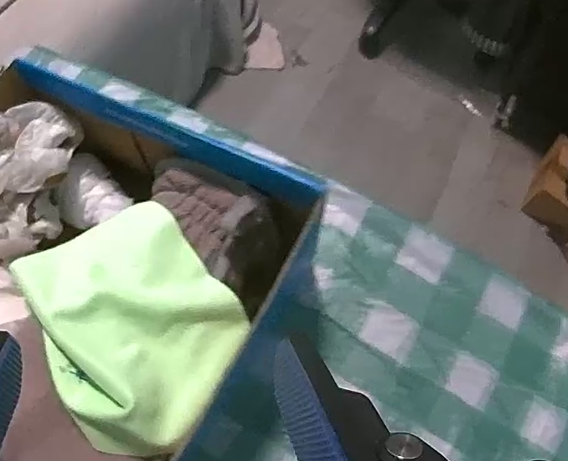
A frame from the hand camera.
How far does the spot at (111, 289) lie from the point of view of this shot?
~24.3 cm.
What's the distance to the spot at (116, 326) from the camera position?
~24.1 cm.
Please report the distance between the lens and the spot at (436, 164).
~120.2 cm.
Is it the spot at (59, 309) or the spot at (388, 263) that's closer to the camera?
The spot at (59, 309).
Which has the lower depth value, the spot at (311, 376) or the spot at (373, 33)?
The spot at (311, 376).
